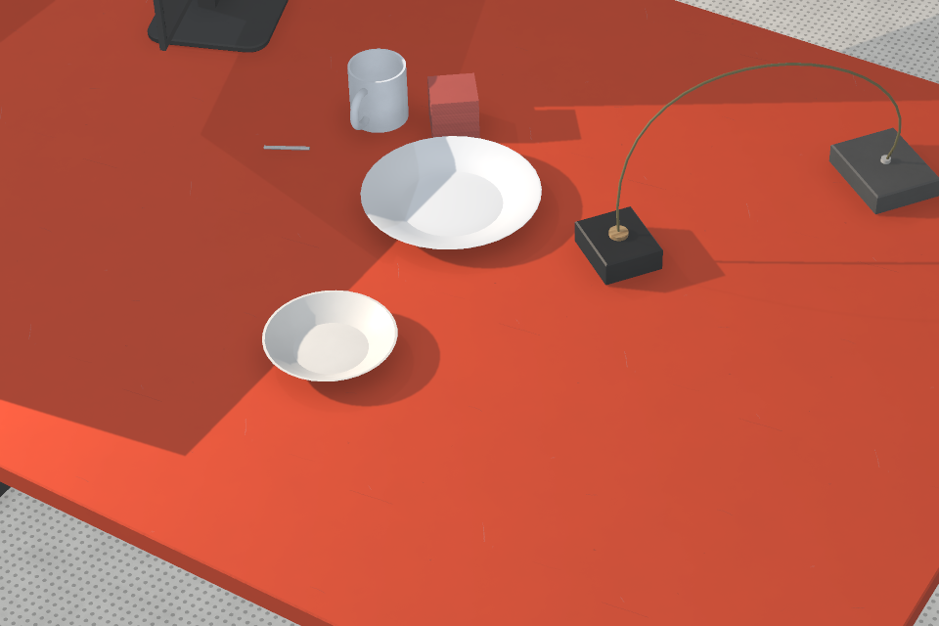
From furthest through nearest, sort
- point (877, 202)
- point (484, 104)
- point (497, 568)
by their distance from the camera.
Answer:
point (484, 104)
point (877, 202)
point (497, 568)

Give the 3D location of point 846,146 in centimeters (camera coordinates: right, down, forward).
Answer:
(47.1, -20.8, 282.5)

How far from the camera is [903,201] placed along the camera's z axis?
9.091ft

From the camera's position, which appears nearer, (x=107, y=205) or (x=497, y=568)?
(x=497, y=568)

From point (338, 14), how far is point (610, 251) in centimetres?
65.6

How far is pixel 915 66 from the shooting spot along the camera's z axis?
14.988 ft

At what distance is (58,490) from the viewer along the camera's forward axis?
2.452 m

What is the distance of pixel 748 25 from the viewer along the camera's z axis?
3075 mm

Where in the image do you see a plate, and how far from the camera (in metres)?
(451, 193), 2.813 metres

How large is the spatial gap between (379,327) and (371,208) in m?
0.209

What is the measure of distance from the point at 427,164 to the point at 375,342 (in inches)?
13.13

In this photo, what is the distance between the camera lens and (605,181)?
9.286 ft

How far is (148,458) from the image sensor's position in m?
2.486

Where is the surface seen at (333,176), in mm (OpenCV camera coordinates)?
(-172, -172, 2850)

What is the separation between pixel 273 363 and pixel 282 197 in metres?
0.331

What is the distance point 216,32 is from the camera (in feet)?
10.087

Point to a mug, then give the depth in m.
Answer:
[378, 90], 2.871 m

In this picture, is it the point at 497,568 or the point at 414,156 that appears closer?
the point at 497,568

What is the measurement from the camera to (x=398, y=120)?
114.78 inches
